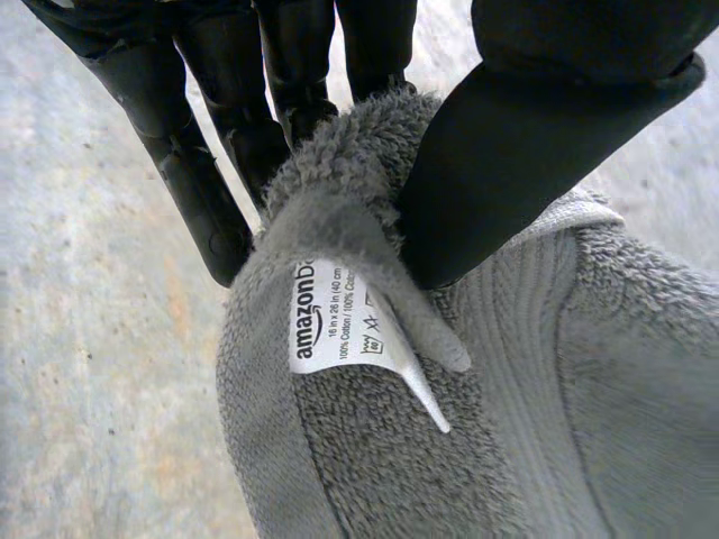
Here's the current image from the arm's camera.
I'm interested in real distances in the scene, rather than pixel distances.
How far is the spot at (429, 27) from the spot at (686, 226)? ~21.0in
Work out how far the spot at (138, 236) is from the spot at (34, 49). Best guess: 12.3in.
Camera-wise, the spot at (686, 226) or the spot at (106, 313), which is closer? It's the spot at (106, 313).
